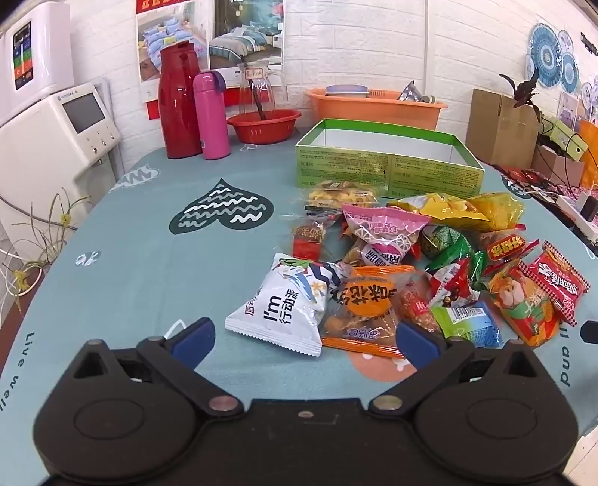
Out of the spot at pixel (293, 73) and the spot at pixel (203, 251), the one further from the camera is the spot at pixel (293, 73).
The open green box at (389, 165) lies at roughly 352 millimeters from the camera.
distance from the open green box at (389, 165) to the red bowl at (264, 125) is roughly 339 millimeters
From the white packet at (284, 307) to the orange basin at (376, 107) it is 475 millimeters.
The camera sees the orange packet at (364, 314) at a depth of 191 millimeters.
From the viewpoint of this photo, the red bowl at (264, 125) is 565 millimeters away.
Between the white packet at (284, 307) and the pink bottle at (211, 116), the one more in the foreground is the white packet.
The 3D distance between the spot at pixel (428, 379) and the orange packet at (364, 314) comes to 126 millimeters.
